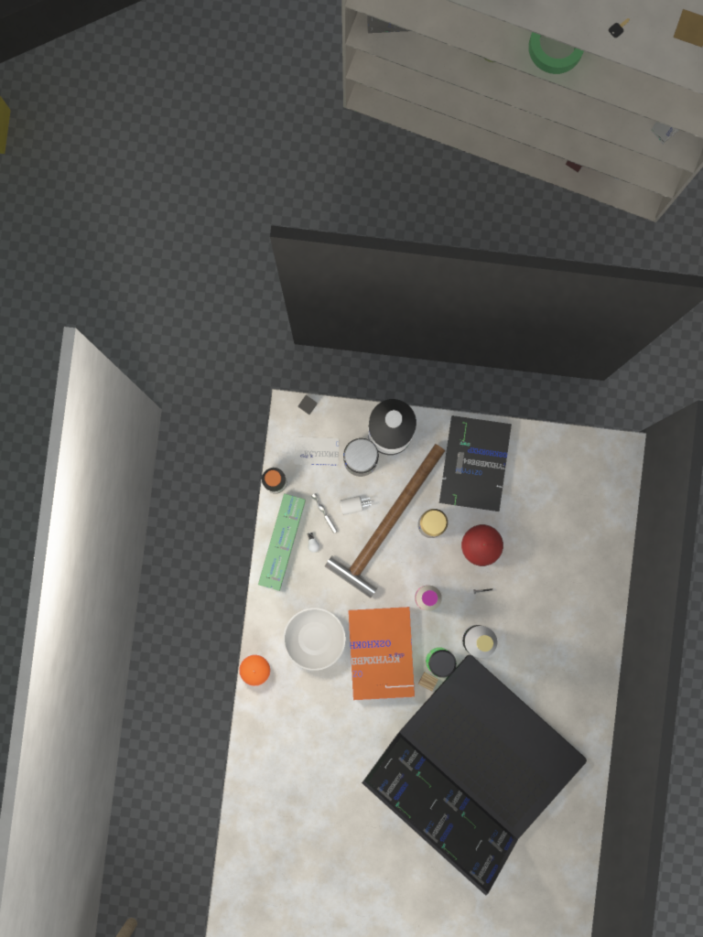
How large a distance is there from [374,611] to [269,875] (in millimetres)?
551

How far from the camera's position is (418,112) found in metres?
4.67

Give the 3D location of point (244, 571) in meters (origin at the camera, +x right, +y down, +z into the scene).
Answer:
(-0.262, 0.253, 4.600)

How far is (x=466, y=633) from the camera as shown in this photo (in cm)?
356.4

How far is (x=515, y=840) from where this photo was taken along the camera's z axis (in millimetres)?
3620

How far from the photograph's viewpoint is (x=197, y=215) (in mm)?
4656

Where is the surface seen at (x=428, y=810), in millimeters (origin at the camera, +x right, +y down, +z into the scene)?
(146, 645, 3527)

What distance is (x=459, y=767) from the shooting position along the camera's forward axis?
363.5cm

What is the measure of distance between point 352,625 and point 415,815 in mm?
389

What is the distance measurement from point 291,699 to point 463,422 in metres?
0.64

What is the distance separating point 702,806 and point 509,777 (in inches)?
43.53

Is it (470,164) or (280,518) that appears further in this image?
(470,164)

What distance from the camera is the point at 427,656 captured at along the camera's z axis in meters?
3.61

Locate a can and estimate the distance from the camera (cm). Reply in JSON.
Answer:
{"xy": [432, 523], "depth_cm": 354.3}

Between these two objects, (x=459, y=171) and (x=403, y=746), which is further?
(x=459, y=171)

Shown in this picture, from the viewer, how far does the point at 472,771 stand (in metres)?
3.63

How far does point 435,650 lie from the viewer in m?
3.58
